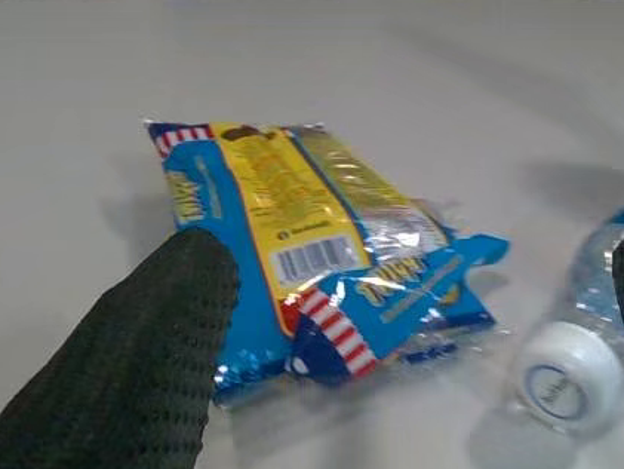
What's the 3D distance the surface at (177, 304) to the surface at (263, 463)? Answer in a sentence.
As the crow flies, the surface at (177, 304) to the surface at (263, 463) is 12.8 cm.
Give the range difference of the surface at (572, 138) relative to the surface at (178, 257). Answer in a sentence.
Behind the surface at (178, 257), at a greater camera distance, sits the surface at (572, 138), by 29.5 cm.
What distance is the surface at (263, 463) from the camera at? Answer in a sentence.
Relative to the camera, the surface at (263, 463) sits at a depth of 19.2 cm.
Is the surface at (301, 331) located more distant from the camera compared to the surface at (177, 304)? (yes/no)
yes
